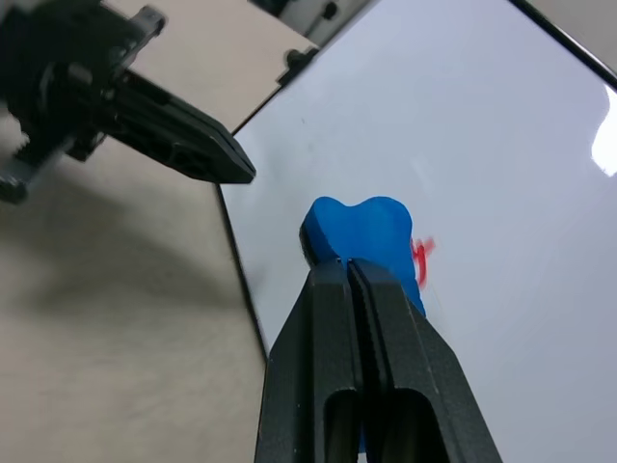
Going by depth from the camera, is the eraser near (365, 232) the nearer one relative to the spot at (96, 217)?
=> Yep
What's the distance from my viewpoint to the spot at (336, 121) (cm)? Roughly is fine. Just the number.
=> 24
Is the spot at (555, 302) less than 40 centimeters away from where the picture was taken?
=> Yep
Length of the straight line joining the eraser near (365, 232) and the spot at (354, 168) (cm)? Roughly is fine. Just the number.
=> 10
